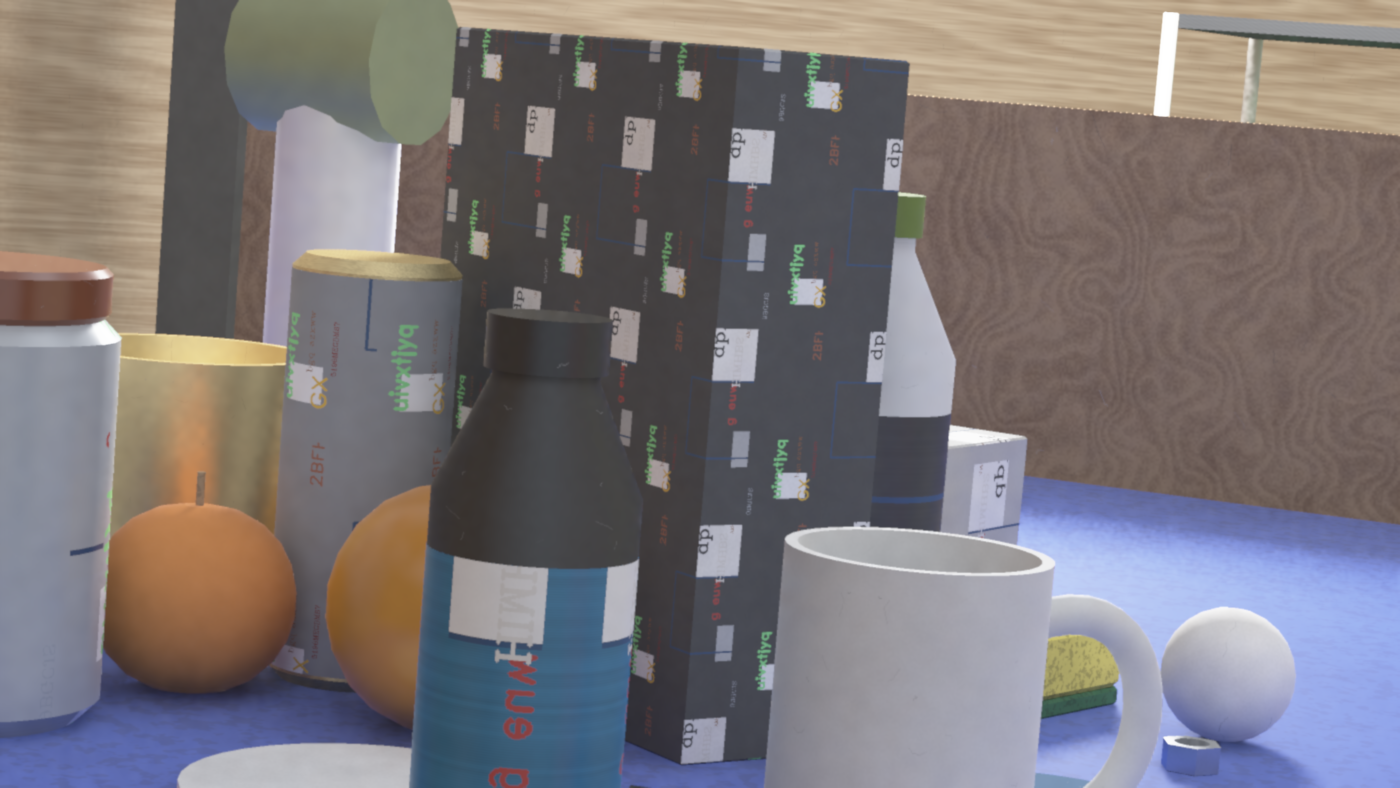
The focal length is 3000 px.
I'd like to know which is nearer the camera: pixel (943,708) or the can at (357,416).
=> Pixel (943,708)
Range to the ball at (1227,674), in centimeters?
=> 93.8 cm
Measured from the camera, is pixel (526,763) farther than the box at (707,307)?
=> No
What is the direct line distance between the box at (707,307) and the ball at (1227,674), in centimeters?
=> 21.5 cm
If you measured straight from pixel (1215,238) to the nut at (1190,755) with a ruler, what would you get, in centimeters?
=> 66.6 cm
